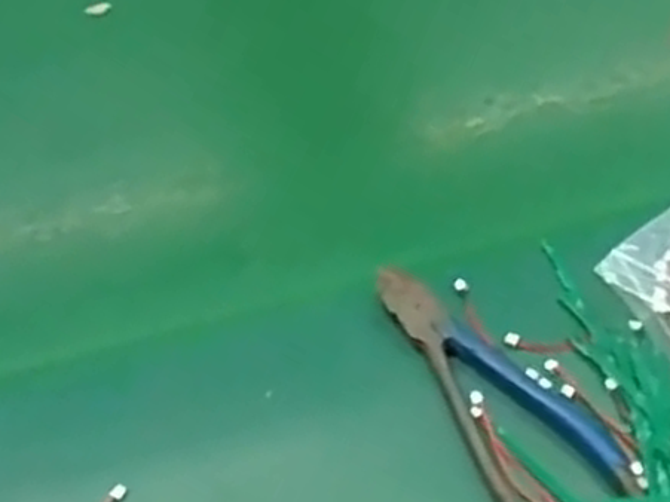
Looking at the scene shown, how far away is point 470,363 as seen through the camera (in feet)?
1.423

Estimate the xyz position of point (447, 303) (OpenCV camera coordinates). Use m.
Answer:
(0.047, 0.022, 0.449)

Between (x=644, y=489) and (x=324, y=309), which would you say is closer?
(x=644, y=489)

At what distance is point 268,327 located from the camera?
46.3 centimetres

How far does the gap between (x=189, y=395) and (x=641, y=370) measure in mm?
182

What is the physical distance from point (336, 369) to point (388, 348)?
23mm

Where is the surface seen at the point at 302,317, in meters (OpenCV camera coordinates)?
(-0.014, 0.028, 0.465)

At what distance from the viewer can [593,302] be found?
0.443 m

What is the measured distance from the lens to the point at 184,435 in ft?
1.430

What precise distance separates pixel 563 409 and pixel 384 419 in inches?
2.77

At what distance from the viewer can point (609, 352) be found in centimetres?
42.8

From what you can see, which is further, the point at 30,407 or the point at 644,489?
the point at 30,407

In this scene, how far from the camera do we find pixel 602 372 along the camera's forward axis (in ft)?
1.392

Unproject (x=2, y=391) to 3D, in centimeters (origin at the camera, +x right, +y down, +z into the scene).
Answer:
(-13.7, 5.7, 46.2)

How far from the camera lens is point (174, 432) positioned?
0.437 meters

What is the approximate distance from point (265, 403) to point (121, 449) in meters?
0.058

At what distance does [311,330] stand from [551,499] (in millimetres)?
123

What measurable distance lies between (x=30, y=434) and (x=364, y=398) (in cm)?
13.3

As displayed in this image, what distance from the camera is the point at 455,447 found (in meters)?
0.413

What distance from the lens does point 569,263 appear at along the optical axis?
457 mm
